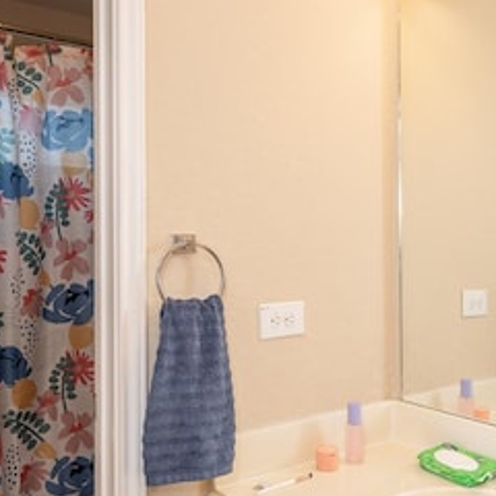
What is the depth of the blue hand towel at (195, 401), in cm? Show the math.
Endpoints: (189, 298), (189, 481)
Physical span ≈ 35.6 cm
Span in the image = 481 - 298 = 183 px
Focal length ≈ 550 px
Distance from the camera = focal length · physical span / span in the image = 550 · 35.6 / 183 = 107.0 cm
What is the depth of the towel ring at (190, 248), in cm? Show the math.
Endpoints: (154, 272), (226, 272)
Physical span ≈ 14.7 cm
Span in the image = 226 - 154 = 72 px
Distance from the camera = focal length · physical span / span in the image = 550 · 14.7 / 72 = 112.3 cm
